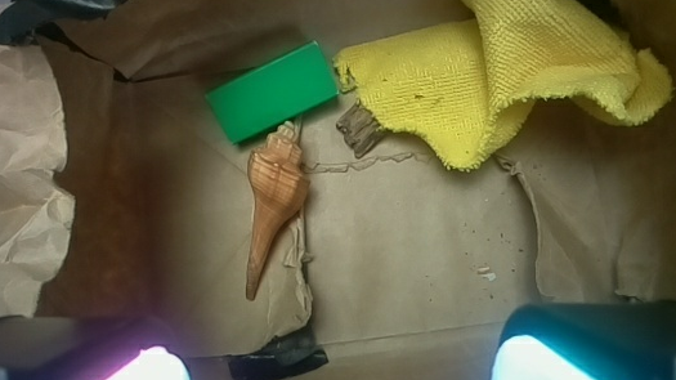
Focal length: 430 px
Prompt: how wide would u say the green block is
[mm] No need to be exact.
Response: About 29 mm.

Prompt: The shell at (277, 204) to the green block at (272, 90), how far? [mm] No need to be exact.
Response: About 57 mm.

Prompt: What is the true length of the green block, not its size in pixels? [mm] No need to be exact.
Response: Looks like 62 mm.

